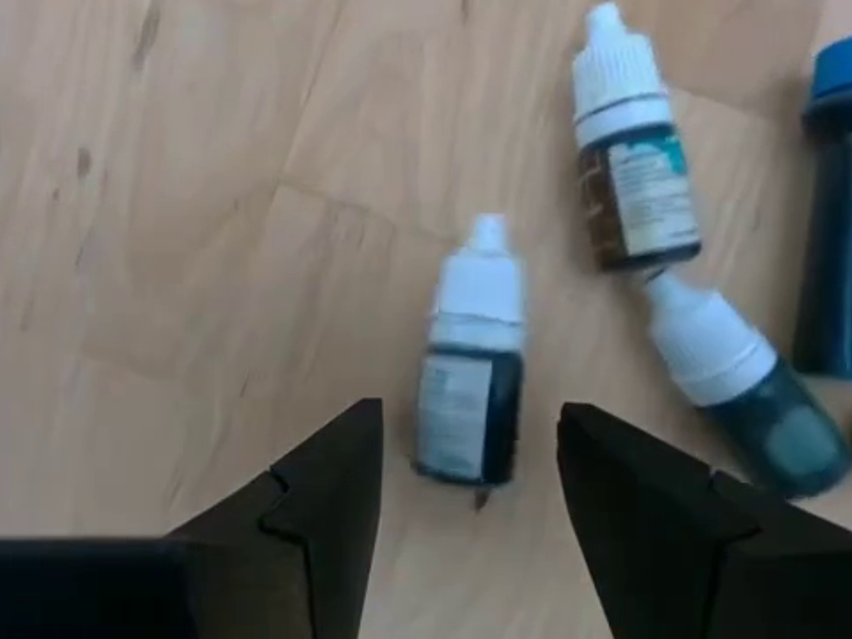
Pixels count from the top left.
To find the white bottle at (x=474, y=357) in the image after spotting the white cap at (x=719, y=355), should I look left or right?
left
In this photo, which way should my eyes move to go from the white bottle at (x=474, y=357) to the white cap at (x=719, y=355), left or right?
right
